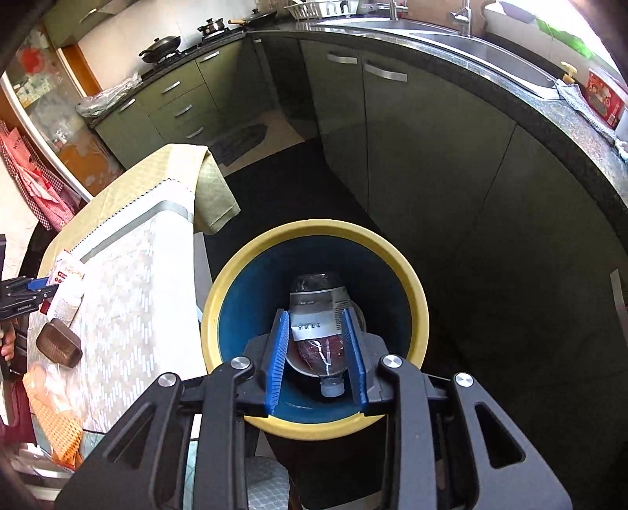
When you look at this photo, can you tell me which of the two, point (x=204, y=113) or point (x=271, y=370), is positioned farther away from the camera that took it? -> point (x=204, y=113)
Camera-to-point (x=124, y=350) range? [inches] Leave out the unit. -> 7.5
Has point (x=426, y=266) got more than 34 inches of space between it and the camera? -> no
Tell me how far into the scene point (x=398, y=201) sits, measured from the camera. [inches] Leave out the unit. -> 25.9
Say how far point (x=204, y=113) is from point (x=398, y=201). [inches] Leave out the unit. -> 61.4
